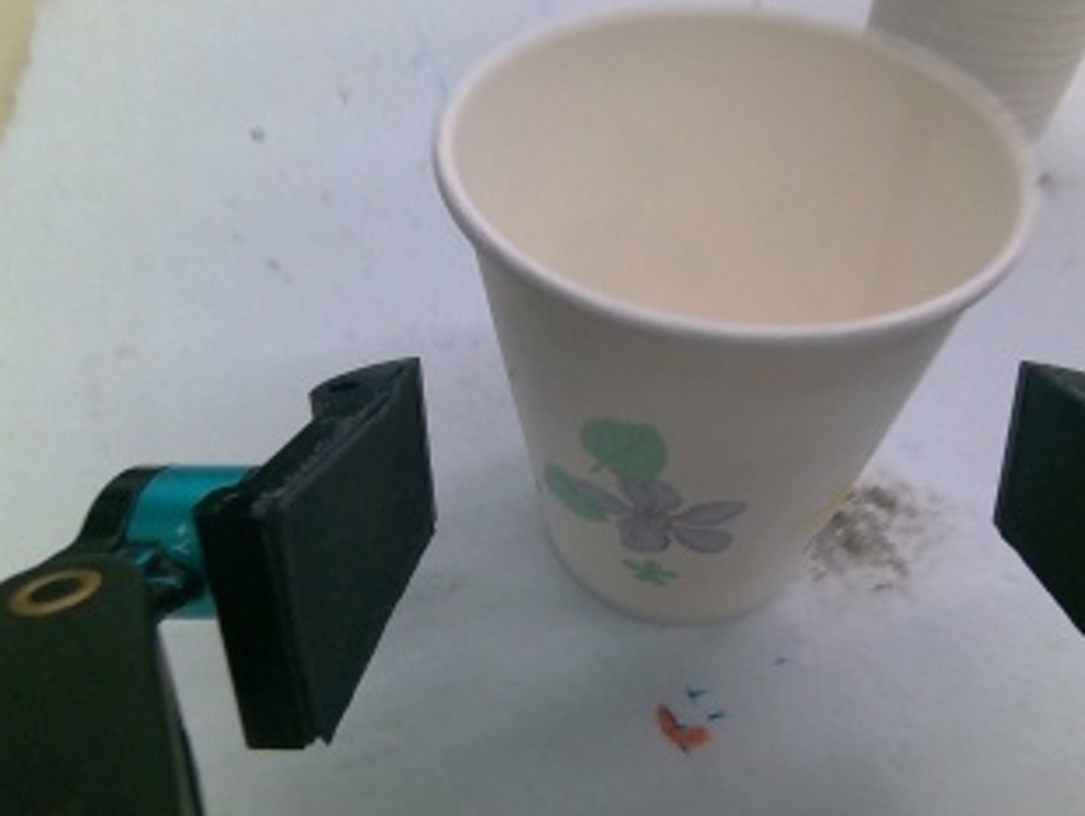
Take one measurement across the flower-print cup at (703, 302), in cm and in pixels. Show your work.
Actual size ≈ 7.2 cm
Edges: (507, 365), (1031, 199)
Apparent size = sqrt((1031 - 507)^2 + (365 - 199)^2) = 550 px
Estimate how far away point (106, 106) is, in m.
0.24
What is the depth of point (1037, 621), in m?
0.14
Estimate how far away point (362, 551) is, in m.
0.08
